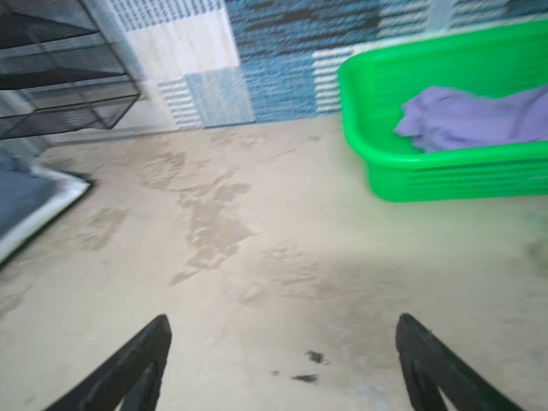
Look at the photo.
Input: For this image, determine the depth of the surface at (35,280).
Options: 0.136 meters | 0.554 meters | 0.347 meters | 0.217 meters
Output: 0.347 meters
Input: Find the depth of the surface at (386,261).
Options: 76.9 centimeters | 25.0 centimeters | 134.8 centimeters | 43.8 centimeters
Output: 25.0 centimeters
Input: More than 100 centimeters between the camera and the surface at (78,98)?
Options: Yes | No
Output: No
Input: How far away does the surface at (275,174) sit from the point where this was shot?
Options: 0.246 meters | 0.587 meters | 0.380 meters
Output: 0.380 meters
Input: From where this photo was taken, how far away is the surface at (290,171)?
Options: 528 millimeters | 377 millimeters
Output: 377 millimeters
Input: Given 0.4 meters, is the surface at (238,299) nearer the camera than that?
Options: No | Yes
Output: Yes
